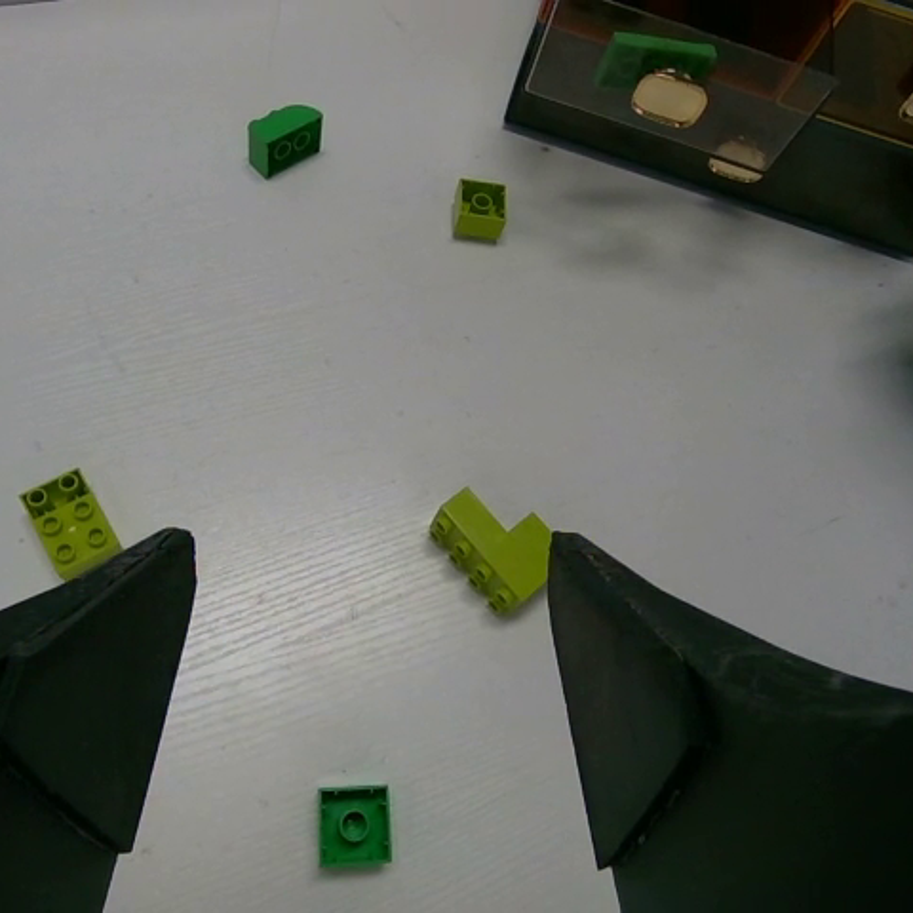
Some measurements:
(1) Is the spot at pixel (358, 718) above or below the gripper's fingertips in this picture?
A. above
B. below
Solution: B
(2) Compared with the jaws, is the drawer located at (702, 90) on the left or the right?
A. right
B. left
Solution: A
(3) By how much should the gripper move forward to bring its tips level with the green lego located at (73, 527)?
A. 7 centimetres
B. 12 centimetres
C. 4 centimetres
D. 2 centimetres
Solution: B
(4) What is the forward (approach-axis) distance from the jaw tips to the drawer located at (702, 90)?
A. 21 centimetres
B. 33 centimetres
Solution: B
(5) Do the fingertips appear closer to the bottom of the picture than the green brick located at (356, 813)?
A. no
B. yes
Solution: A
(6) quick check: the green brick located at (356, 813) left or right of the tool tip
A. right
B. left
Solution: B
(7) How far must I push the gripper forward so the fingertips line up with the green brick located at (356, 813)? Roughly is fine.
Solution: 1 centimetre
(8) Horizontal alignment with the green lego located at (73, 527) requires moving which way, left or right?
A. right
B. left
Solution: B
